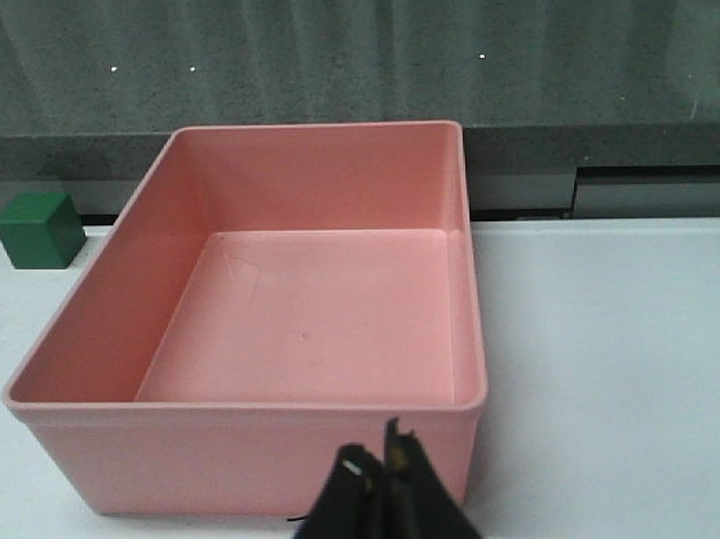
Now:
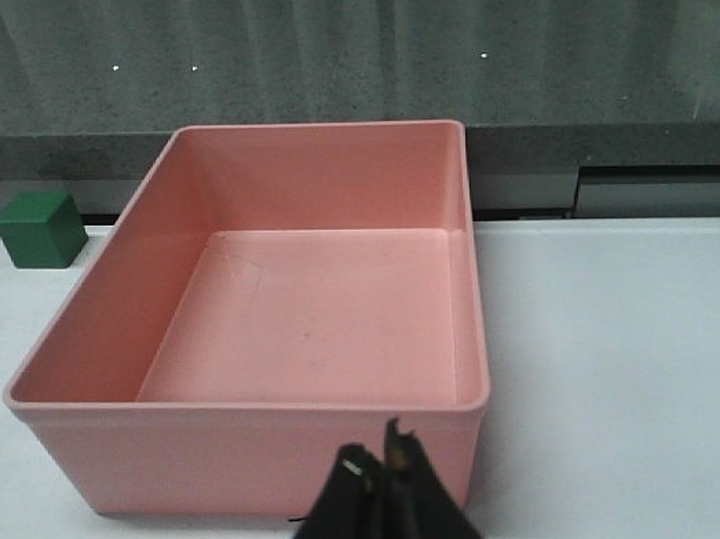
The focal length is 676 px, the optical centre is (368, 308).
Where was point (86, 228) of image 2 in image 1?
[84, 229]
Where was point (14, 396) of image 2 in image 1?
[13, 397]
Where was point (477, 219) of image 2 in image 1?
[474, 219]
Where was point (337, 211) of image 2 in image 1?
[336, 211]
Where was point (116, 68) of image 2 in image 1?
[114, 69]
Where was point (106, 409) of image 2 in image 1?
[105, 409]
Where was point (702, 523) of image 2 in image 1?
[700, 522]
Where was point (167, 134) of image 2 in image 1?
[165, 134]
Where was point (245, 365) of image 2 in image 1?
[244, 365]
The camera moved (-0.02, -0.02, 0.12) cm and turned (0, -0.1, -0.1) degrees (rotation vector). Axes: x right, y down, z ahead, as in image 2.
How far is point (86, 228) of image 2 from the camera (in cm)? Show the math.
In image 1: (84, 229)
Lens distortion: small
Without the rotation = (84, 229) rotated by (0, 0.1, 0.1) degrees = (86, 229)
Shift in y = 229 - 228 = 1 px, too small to triangulate
Depth by eye ≈ 64.8 cm
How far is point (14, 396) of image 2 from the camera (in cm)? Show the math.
In image 1: (13, 397)
Lens distortion: small
Without the rotation = (13, 397) rotated by (0, 0.1, 0.1) degrees = (14, 396)
Shift in x = 14 - 14 = 0 px, too small to triangulate
Depth by eye ≈ 34.1 cm
